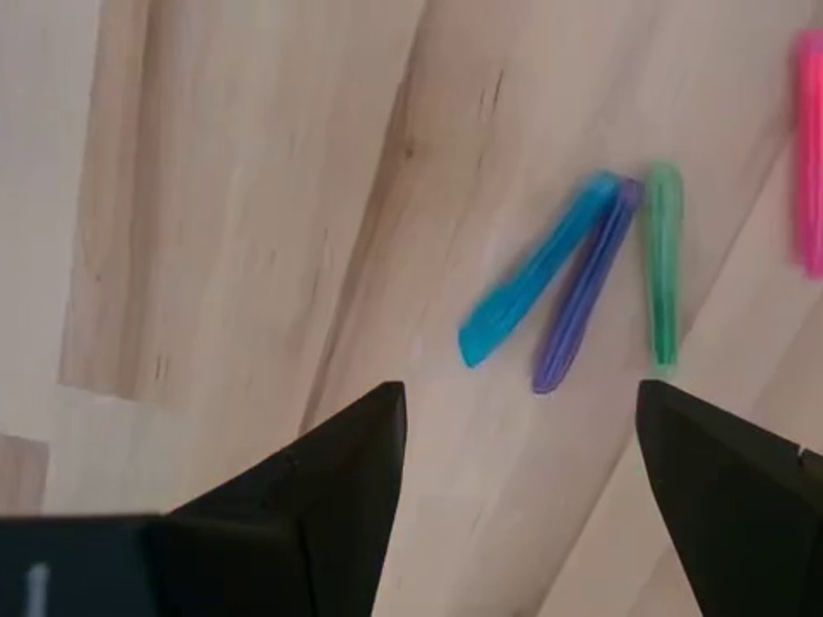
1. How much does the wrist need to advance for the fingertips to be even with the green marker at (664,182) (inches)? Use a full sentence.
The forward distance from the fingertips along the gripper's pointing direction to the green marker at (664,182) is 4.3 in.
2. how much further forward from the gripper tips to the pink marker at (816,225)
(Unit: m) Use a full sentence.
The gripper's remaining advance to be level with the pink marker at (816,225) is 0.110 m.
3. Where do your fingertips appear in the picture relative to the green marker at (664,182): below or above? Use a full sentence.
The fingertips appear below the green marker at (664,182) in the picture.
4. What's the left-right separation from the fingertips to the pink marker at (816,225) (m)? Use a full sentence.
The lateral move that lines the hand up with the pink marker at (816,225) is 0.118 m to the right.
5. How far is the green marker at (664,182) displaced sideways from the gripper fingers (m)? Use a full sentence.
Seen from the wrist camera, the green marker at (664,182) is offset from the fingertips by 0.058 m to the right.
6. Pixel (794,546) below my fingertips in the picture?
Yes.
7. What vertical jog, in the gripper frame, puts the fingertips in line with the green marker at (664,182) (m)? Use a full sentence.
In the tool frame, the vertical correction needed to align with the green marker at (664,182) is 0.031 m up.
